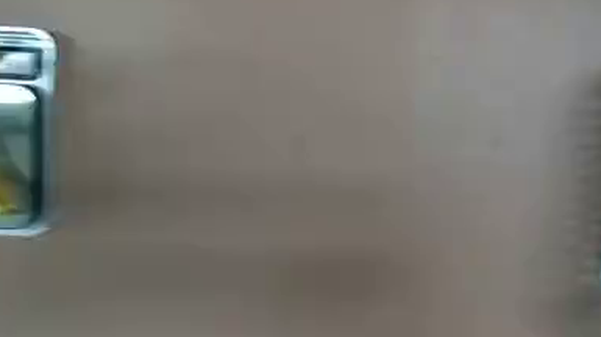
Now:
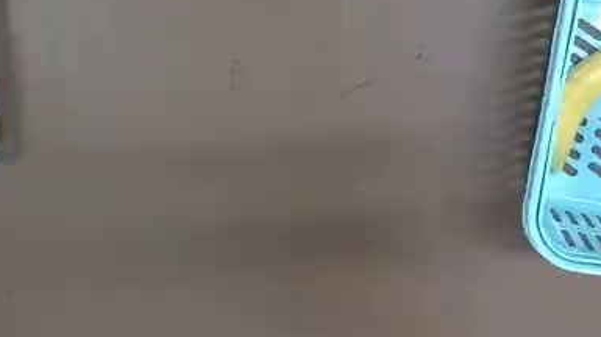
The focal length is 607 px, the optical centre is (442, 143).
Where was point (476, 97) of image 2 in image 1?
[551, 186]
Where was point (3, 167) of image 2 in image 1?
[58, 236]
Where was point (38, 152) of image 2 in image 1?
[92, 222]
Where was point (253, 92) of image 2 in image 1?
[320, 171]
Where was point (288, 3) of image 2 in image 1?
[362, 82]
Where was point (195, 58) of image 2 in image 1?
[263, 133]
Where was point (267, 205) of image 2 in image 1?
[326, 289]
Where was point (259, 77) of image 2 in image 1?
[328, 155]
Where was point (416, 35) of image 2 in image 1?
[491, 119]
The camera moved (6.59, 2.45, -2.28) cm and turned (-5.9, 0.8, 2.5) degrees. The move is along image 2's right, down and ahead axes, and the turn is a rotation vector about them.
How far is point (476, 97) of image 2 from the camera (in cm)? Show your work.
Same point in image 1: (551, 186)
Lens distortion: small
With the camera's turn undone = (551, 186) rotated by (5.9, -0.8, -2.5) degrees = (543, 119)
Shift in x = 543 - 476 = 67 px
Pixels from centre = 543 - 442 = 101 px
Depth = (focal length · move right - pixels from centre · move ahead) / shift = (607 · 6.59 - 101 · (-2.28)) / 67 = (4000.13 - (-230.28)) / 67 = 4230.41 / 67 = 63.1 cm
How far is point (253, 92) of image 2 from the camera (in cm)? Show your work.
Same point in image 1: (320, 171)
Lens distortion: small
With the camera's turn undone = (320, 171) rotated by (5.9, -0.8, -2.5) degrees = (311, 114)
Shift in x = 311 - 253 = 58 px
Pixels from centre = 311 - 442 = -131 px
Depth = (focal length · move right - pixels from centre · move ahead) / shift = (607 · 6.59 - (-131) · (-2.28)) / 58 = (4000.13 - 298.68) / 58 = 3701.45 / 58 = 63.8 cm
